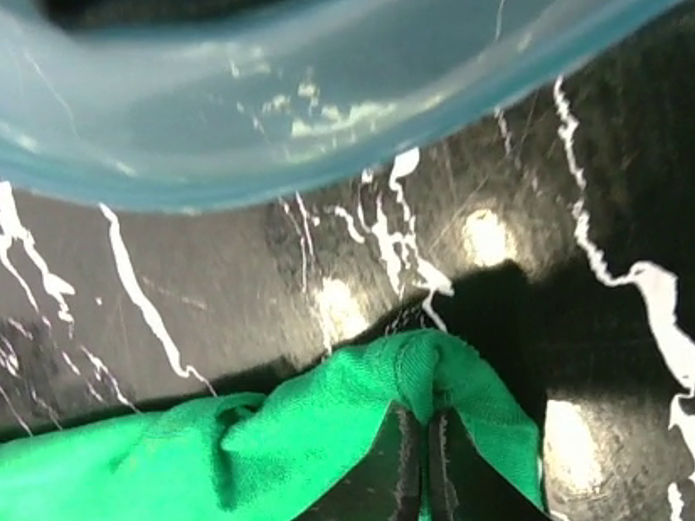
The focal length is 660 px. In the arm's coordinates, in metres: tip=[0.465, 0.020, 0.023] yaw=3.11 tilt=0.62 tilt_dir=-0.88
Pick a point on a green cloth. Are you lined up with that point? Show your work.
Green cloth: pixel (241, 459)
Going straight down, the gripper lands at: (448, 391)
Offset right in the picture ≈ -0.059 m
Offset up in the picture ≈ -0.030 m
Picture right, in the arm's axes = (cos(yaw), sin(yaw)) = (cos(3.11), sin(3.11)) = (-1.000, 0.032)
Picture up, in the arm's axes = (-sin(yaw), cos(yaw)) = (-0.032, -1.000)
Move = offset right · picture right + offset up · picture up = -0.059 · (-1.000, 0.032) + (-0.030) · (-0.032, -1.000) = (0.060, 0.028) m
New position = tip + move = (0.465, 0.020) + (0.060, 0.028) = (0.525, 0.048) m
Distance to move = √(0.060² + 0.028²) = 0.066 m
Lined up (within 0.02 m)? 0.066 ≥ 0.02, so no
